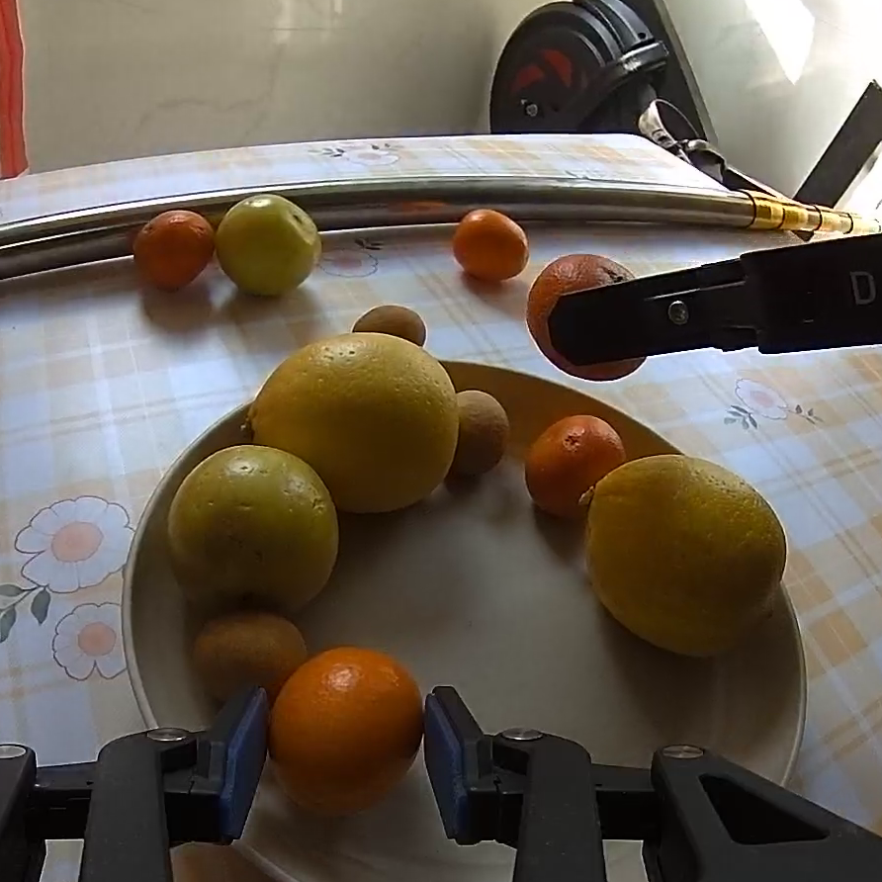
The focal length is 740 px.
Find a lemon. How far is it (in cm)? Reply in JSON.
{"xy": [687, 552], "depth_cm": 18.5}
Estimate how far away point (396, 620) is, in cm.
21.5
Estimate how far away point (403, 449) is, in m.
0.210
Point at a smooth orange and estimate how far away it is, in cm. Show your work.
Location: (346, 717)
Edges: (345, 648), (345, 814)
Span in the image = 814 - 648 = 166 px
Real span: about 3.5 cm
Depth = focal length * real span / span in the image = 740 * 3.5 / 166 = 15.6 cm
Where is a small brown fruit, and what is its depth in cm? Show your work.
Location: (484, 423)
Edges: (477, 474), (485, 394)
Span in the image = sqrt((485 - 477)^2 + (474 - 394)^2) = 80 px
Real span: about 2.8 cm
Depth = focal length * real span / span in the image = 740 * 2.8 / 80 = 25.9 cm
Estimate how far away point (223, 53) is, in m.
1.202
